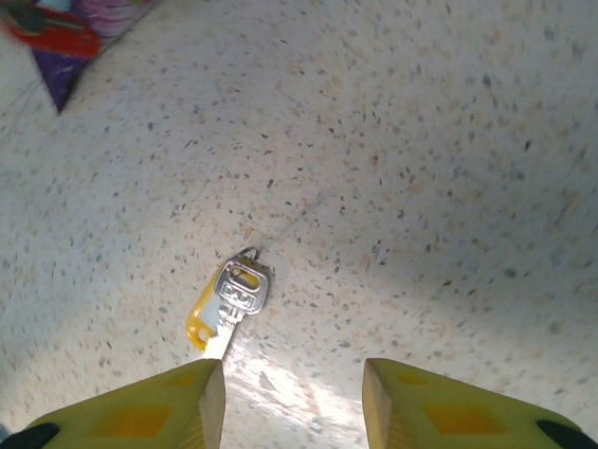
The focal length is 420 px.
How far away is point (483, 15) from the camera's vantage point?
0.16 metres

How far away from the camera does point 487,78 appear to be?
162mm

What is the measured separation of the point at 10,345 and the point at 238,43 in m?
0.21

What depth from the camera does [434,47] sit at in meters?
0.17

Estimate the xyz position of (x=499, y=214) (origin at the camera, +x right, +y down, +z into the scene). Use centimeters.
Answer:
(7.6, -0.4, 15.9)

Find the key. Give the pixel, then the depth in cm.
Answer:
(235,294), 18.6 cm

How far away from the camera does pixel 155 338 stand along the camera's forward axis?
0.20m

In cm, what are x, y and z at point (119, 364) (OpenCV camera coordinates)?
(-9.2, 7.2, 20.8)

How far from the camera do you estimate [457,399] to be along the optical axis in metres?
0.07

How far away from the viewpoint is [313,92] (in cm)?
18.3

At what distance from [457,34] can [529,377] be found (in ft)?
0.44

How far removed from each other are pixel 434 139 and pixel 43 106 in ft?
0.70

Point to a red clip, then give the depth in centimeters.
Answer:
(53,37), 19.5 centimeters

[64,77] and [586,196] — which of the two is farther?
[64,77]

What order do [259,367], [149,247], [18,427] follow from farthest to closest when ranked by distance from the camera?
1. [18,427]
2. [149,247]
3. [259,367]

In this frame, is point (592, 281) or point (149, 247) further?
point (149, 247)

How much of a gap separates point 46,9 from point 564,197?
0.25 meters

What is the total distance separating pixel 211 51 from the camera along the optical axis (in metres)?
0.20

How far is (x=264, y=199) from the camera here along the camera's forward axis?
0.617ft
